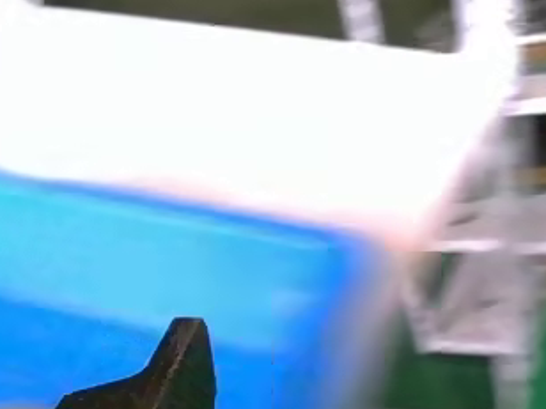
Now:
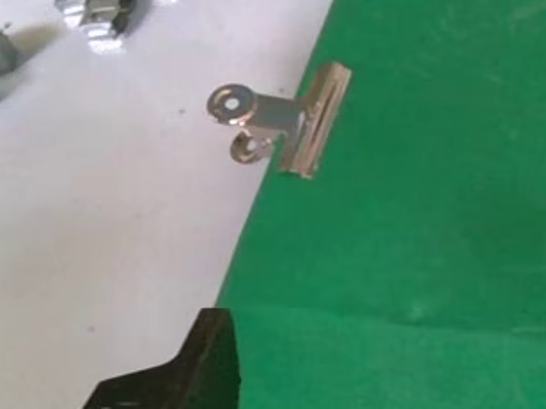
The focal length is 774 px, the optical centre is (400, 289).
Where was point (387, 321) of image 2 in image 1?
out of view
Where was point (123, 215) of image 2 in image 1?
out of view
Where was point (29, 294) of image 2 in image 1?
out of view
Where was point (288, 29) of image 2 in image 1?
out of view
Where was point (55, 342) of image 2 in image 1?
out of view
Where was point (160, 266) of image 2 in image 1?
out of view
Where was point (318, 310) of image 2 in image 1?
out of view
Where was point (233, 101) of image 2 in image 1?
out of view
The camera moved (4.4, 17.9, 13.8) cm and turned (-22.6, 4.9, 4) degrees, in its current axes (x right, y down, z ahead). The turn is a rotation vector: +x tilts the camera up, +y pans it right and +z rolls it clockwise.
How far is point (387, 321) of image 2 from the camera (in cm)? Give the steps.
Match in image 1: out of view, so can't triangulate
Estimated depth ≈ 31.7 cm
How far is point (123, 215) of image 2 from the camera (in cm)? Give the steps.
Match in image 1: out of view, so can't triangulate
Estimated depth ≈ 53.1 cm
